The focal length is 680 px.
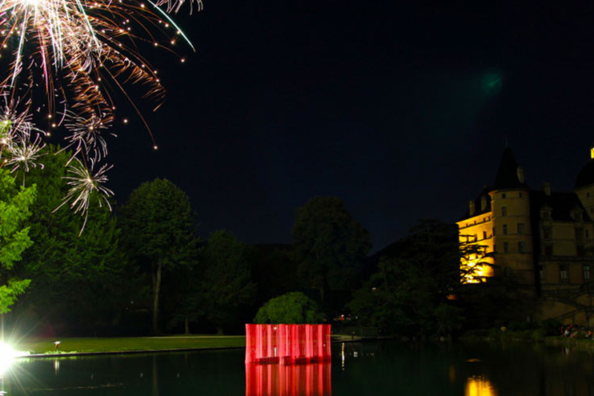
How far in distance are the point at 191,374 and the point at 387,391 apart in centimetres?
884

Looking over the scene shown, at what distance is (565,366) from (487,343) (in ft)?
85.6

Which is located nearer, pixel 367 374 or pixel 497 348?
pixel 367 374

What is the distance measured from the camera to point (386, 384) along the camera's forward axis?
23451mm

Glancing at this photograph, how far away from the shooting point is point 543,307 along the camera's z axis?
78756 millimetres

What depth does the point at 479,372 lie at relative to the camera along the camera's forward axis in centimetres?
2834

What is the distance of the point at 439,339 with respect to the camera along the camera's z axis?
61.5 metres

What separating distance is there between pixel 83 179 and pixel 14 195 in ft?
21.1

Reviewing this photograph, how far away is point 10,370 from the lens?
26857mm

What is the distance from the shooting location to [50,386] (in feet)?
70.5

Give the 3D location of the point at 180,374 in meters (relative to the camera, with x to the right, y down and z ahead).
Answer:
(-4.60, 6.96, 26.48)

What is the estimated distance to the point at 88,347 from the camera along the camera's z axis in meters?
40.2

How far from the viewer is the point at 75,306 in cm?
5373

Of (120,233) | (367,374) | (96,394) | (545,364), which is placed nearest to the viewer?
(96,394)

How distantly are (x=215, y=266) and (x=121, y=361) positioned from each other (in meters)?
32.7

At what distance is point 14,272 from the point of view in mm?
44882

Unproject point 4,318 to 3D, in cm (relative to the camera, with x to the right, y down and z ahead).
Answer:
(-2170, 891, 4892)

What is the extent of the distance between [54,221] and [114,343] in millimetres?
10686

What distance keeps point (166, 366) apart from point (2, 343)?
1377 centimetres

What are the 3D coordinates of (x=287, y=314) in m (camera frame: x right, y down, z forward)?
(-0.57, 7.04, 41.15)

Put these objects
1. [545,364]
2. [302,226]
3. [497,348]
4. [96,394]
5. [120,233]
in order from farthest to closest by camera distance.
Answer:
[302,226]
[120,233]
[497,348]
[545,364]
[96,394]

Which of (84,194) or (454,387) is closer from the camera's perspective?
(454,387)
